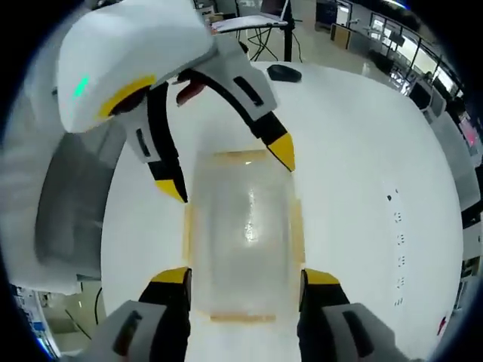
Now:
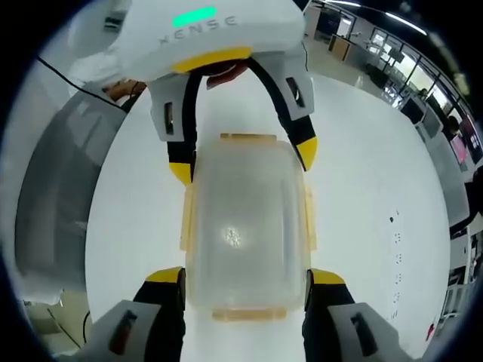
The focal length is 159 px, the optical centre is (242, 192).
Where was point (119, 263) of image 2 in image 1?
[130, 243]
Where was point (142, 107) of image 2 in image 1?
hidden
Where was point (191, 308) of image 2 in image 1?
hidden
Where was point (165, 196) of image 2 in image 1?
hidden
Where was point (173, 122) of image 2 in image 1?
moved
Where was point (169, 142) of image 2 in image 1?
moved
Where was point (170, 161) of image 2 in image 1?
moved
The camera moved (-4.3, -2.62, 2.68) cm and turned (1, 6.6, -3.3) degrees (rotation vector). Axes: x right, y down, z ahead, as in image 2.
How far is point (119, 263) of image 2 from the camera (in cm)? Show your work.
In image 1: (130, 243)
Lens distortion: too large to triangulate
Estimated depth ≈ 17.2 cm
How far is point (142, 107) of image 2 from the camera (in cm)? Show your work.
In image 1: hidden, so can't triangulate
Estimated depth ≈ 30.3 cm
